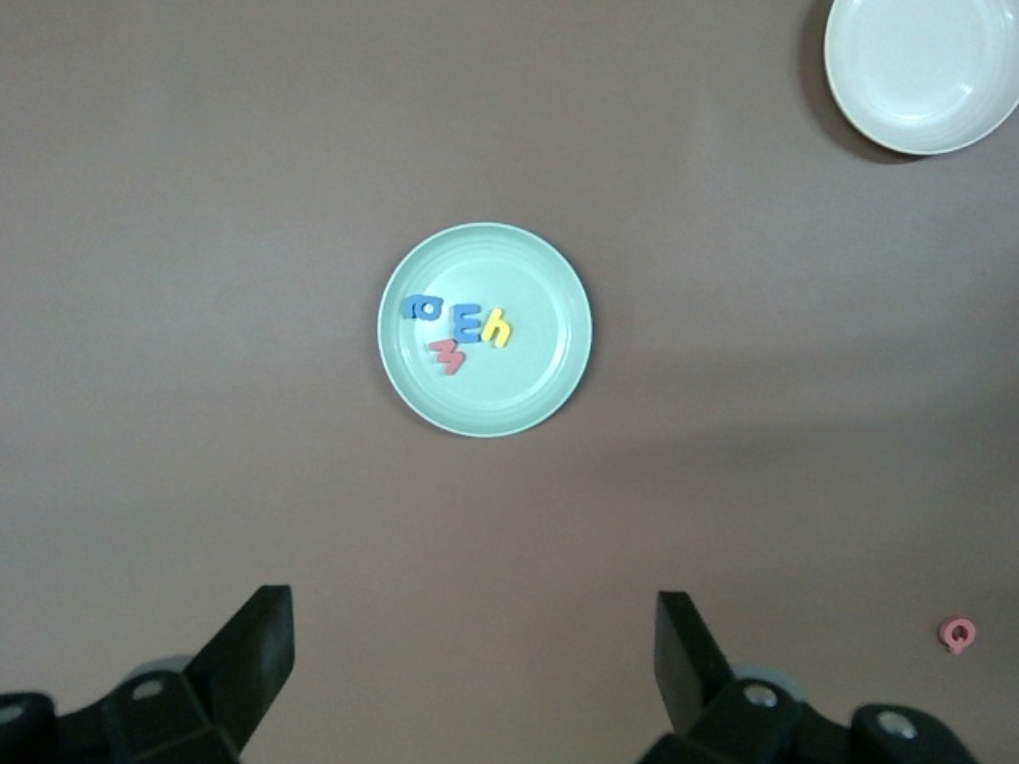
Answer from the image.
The estimated distance from the green plate at x=535, y=279 to the bare cream plate at x=924, y=66 is 42.2 centimetres.
For the green plate at x=535, y=279, the width is 20.2 centimetres.
The z-distance from the camera to the green plate at x=535, y=279 is 58.9 centimetres.
